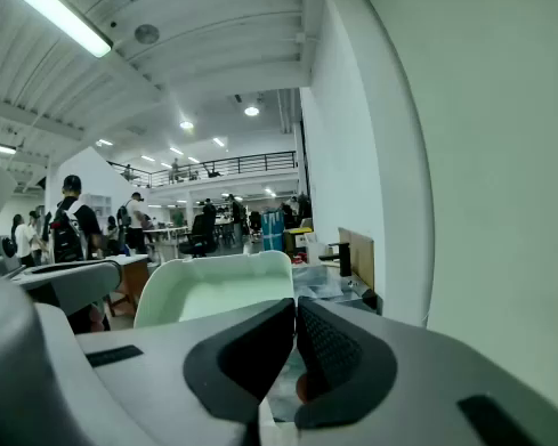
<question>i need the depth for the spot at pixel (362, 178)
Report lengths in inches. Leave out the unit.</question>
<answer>28.8</answer>
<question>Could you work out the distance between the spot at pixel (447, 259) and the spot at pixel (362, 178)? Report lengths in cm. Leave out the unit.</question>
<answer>49.9</answer>
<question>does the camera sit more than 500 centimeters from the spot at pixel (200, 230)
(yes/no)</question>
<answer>No</answer>
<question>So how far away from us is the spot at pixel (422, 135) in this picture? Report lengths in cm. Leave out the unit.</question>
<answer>48.8</answer>
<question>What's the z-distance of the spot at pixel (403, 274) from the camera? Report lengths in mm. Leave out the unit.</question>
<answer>562</answer>
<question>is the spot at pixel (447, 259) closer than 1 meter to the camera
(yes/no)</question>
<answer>Yes</answer>
